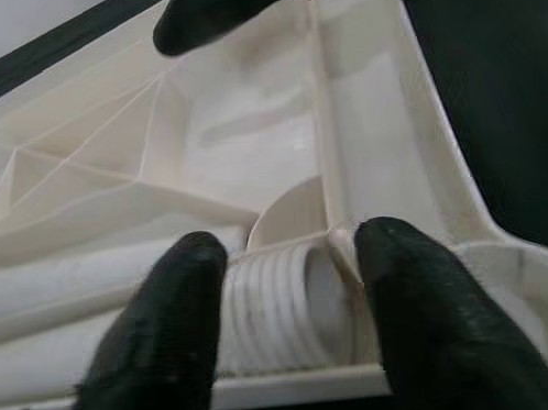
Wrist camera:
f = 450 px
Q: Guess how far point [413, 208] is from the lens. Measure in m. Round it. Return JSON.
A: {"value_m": 0.16}
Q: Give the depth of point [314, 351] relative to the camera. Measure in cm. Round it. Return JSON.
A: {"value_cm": 11}
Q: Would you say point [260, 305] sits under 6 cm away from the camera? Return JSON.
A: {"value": false}
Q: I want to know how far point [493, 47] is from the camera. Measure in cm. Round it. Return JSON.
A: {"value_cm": 24}
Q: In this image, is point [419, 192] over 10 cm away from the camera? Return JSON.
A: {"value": true}
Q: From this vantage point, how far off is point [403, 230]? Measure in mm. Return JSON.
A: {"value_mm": 86}
